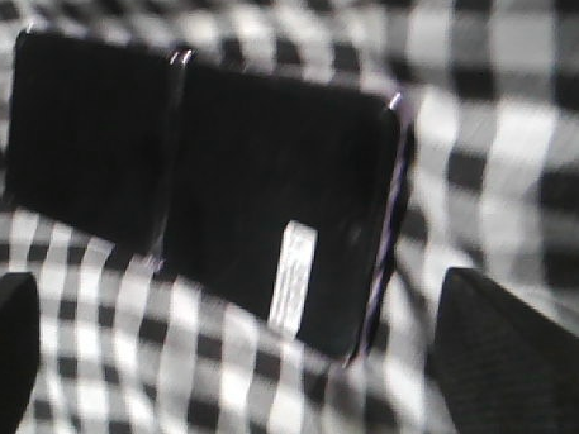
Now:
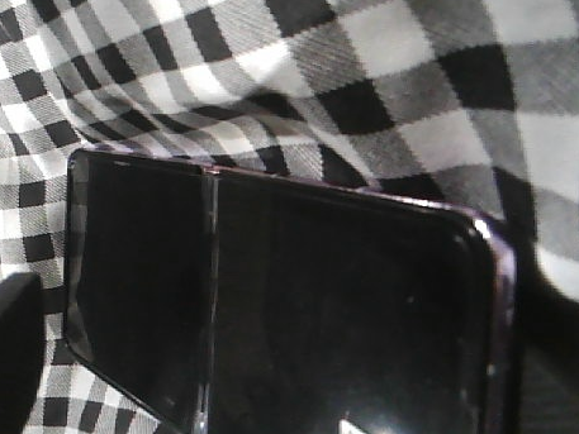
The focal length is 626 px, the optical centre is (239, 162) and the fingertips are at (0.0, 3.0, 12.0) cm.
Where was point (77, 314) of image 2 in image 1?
[21, 170]
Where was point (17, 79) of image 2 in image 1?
out of view
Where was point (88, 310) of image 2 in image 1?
[35, 164]
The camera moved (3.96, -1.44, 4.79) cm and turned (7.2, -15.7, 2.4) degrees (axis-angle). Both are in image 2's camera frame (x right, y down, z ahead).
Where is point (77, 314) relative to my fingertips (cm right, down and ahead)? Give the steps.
Match in image 1: (21, 170)
Lens distortion: small
Without the rotation = (21, 170) rotated by (-7.2, 15.7, -2.4) degrees = (202, 252)
Shift in x = 202 - 77 = 125 px
Pixels from centre = 202 - 239 = -37 px
Depth = (focal length × move right - pixels from centre × move ahead) / shift = (626 × 3.96 - (-37) × 4.79) / 125 = (2478.96 - (-177.23)) / 125 = 2656.19 / 125 = 21.2 cm
Right of the camera = (x - centre x) × depth / focal length = (77 - 239) × 21.2 / 626 = -5.5 cm
Down from the camera = (y - centre y) × depth / focal length = (314 - 162) × 21.2 / 626 = 5.1 cm
Offset = (right, down, depth) - fingertips = (-5.5, 5.1, 21.2) - (0.0, 3.0, 12.0) = (-5.5, 2.1, 9.2) cm
Would the fingertips close on that exact spot? no
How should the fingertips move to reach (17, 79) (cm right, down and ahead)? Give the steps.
Match in image 1: out of view, so can't triangulate
Estimated depth ≈ 20.7 cm
Right of the camera = (x - centre x) × depth / focal length = (17 - 239) × 20.7 / 626 = -7.3 cm
Down from the camera = (y - centre y) × depth / focal length = (79 - 162) × 20.7 / 626 = -2.7 cm
Offset = (right, down, depth) - fingertips = (-7.3, -2.7, 20.7) - (0.0, 3.0, 12.0) = (-7.3, -5.7, 8.7) cm
Would the fingertips close on that exact spot? no
